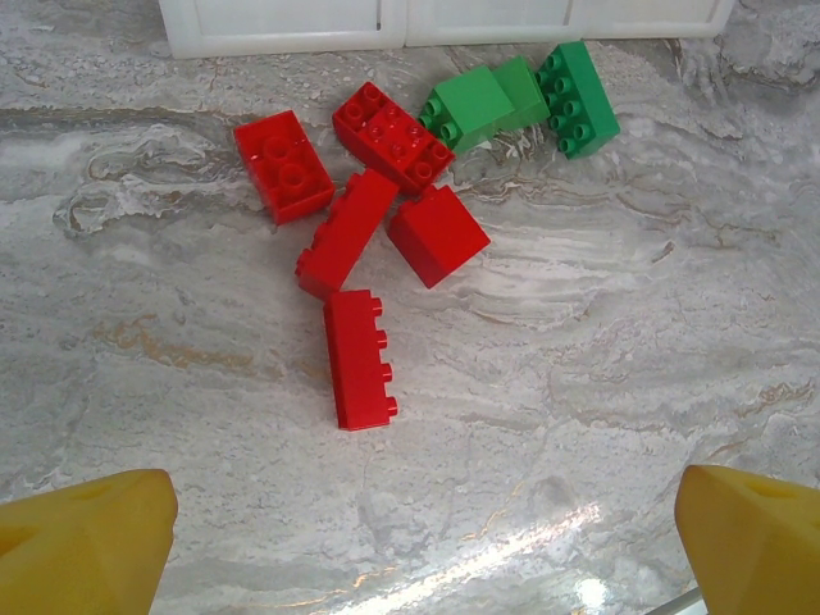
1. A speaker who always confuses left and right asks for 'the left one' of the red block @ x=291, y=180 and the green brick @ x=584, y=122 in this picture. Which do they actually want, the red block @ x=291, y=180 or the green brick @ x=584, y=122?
the green brick
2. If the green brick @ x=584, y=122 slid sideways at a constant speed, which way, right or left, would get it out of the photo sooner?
right
